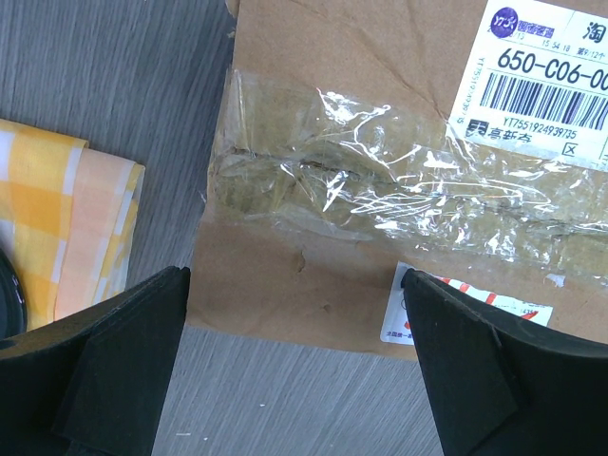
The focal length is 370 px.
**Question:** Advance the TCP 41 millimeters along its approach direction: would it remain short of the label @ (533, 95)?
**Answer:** no

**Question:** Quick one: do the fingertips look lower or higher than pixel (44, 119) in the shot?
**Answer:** lower

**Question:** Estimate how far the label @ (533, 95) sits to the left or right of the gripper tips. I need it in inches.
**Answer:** 3.1 inches right

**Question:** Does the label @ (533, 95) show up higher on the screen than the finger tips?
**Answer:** yes

